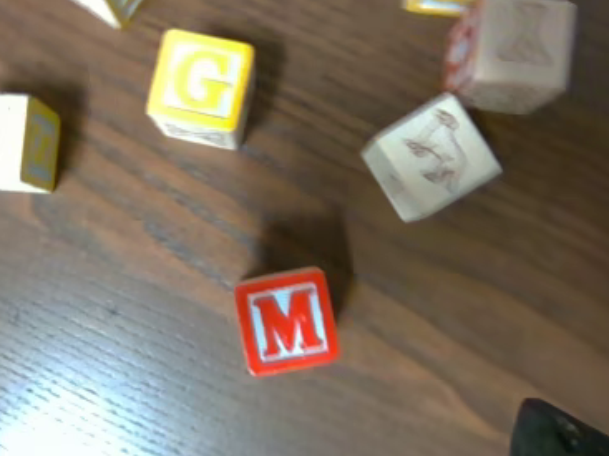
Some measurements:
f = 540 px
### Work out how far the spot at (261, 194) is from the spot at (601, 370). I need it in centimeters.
14.3

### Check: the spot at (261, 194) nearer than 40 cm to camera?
Yes

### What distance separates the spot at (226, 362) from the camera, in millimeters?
201

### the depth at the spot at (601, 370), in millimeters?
212

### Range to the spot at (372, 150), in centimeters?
19.4

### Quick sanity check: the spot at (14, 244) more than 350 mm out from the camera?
No

